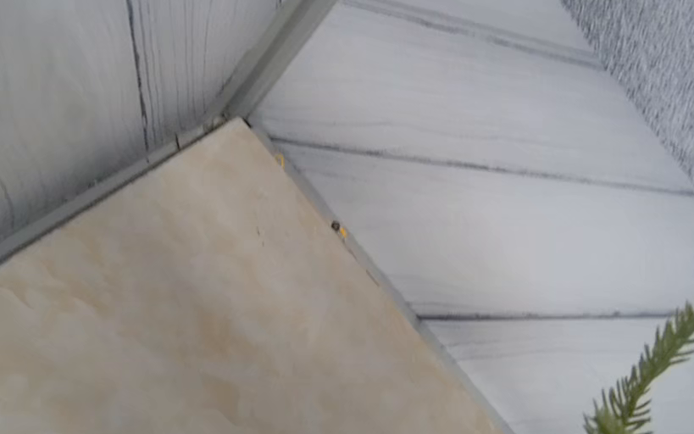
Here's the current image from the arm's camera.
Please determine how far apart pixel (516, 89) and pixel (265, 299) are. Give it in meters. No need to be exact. 0.25 m
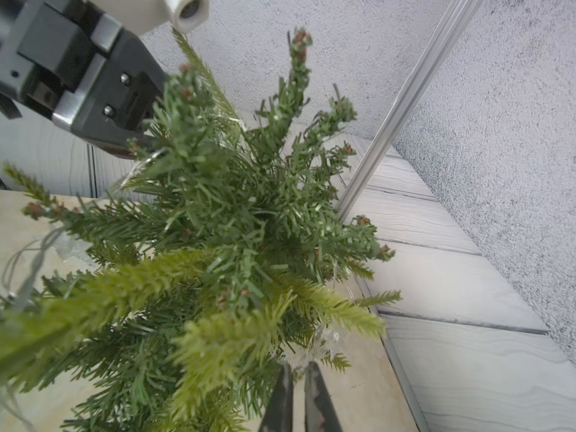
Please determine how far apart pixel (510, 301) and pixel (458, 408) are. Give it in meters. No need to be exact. 0.19 m
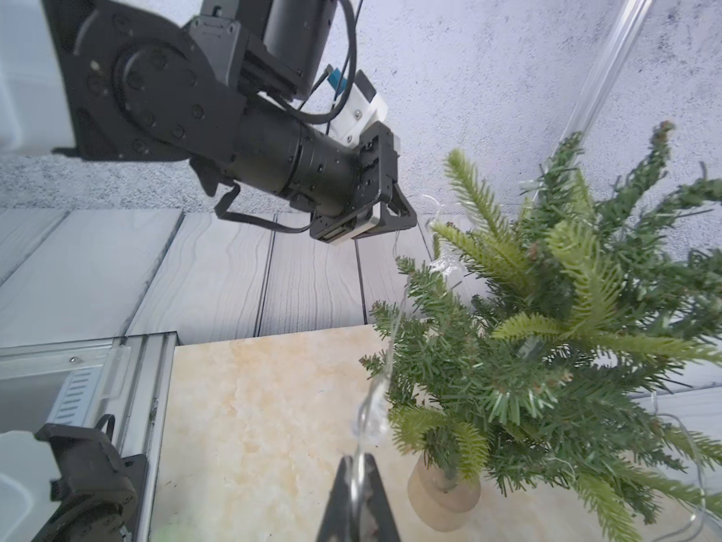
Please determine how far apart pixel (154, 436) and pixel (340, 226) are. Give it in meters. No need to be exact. 0.35 m
